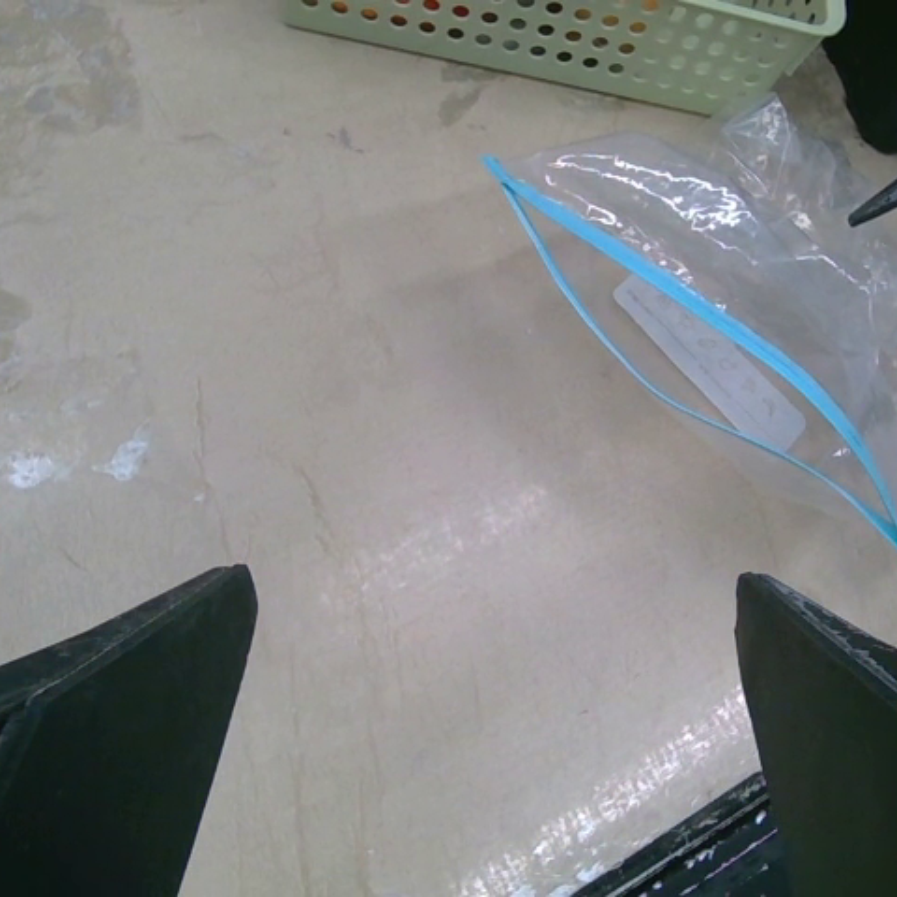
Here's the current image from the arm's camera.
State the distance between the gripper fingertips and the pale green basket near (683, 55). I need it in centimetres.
roughly 37.5cm
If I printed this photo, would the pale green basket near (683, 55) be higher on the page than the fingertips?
yes
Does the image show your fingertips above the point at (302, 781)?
yes
